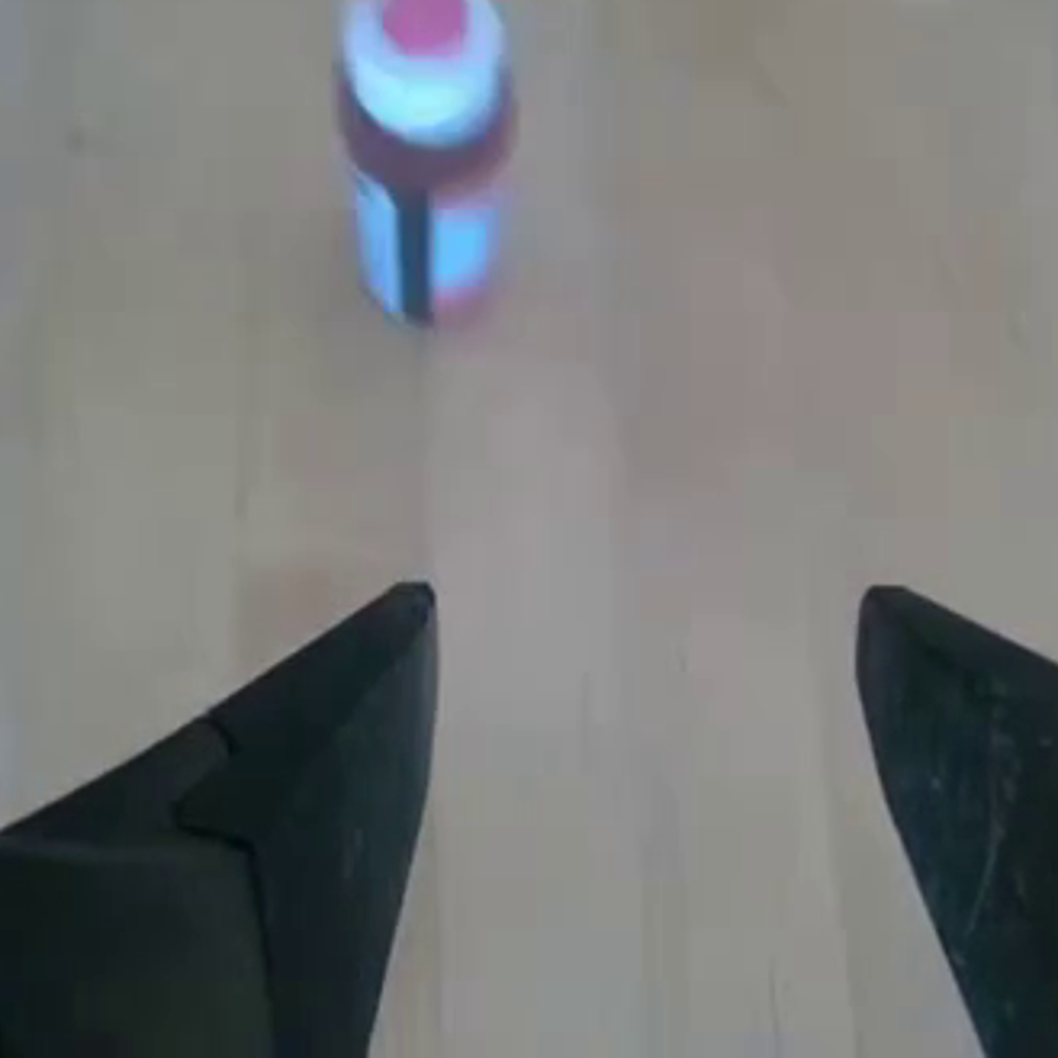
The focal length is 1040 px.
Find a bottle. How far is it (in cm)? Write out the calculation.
Pixel: (426, 104)
Edge pixels: (339, 114), (512, 114)
Span in pixels = 512 - 339 = 173 px
Real span ≈ 3.2 cm
Distance = focal length * real span / span in pixels = 1040 * 3.2 / 173 = 19.2 cm
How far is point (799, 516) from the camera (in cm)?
26.4
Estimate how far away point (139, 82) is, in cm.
27.1
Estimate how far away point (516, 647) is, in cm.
24.8
